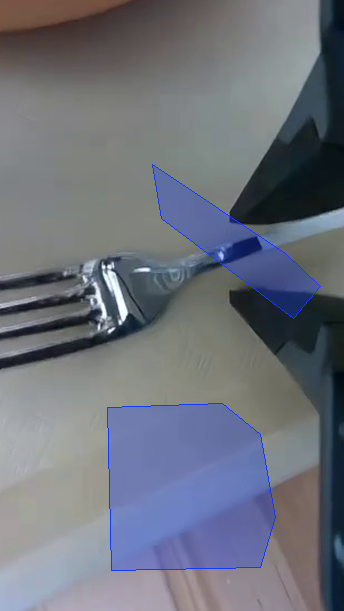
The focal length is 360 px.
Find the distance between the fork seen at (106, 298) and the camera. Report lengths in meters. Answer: around 0.095 metres
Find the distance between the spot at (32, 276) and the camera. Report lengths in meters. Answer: around 0.096 metres
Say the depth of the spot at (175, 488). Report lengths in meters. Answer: around 0.087 metres
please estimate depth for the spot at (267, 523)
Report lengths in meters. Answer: around 0.089 metres
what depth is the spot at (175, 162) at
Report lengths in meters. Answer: around 0.103 metres
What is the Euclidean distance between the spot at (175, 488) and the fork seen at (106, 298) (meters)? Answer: around 0.049 metres
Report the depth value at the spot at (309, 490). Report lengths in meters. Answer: around 0.089 metres
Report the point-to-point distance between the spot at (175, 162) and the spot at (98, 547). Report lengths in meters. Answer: around 0.100 metres
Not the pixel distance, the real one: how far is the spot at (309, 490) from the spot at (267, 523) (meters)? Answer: around 0.013 metres
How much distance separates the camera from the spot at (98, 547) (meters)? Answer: around 0.084 metres
